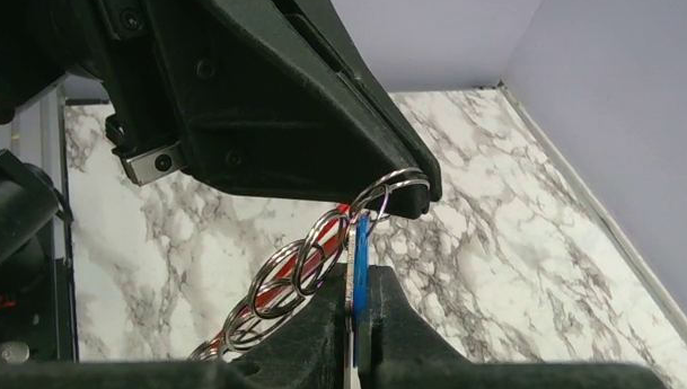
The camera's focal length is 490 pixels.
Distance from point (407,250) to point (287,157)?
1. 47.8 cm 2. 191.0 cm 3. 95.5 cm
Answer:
1
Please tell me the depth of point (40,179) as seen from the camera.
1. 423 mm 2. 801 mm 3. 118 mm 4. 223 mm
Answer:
1
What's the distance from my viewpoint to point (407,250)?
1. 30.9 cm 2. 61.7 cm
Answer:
2
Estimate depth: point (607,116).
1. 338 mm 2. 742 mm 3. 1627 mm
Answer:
2
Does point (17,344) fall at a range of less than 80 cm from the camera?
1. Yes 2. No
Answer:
1
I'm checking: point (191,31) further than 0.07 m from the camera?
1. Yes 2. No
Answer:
1
